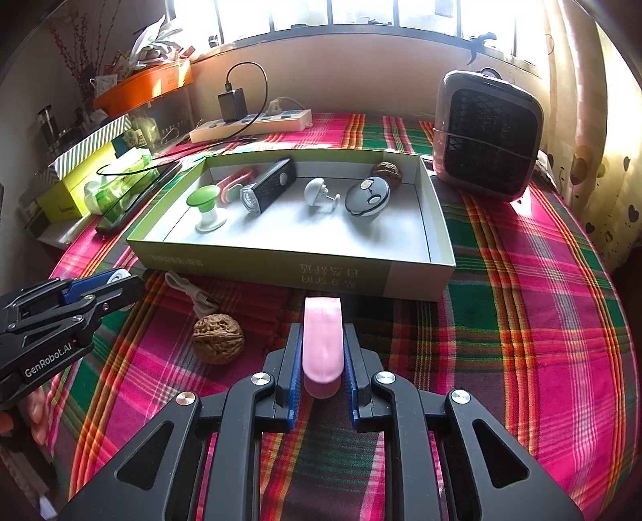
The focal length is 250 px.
What distance is pixel (435,183) from the camera at? Use cm. Roughly is fine. Just the number.
24
What distance is the pink clip located at (322,341) from the camera at? Use cm. Roughly is fine. Just the number.
10
What distance is pixel (248,129) from the camera at? Use cm. Roughly is fine. Just the number.
39
What distance is pixel (401,371) from the camera at? Use cm. Roughly is fine. Just the number.
12
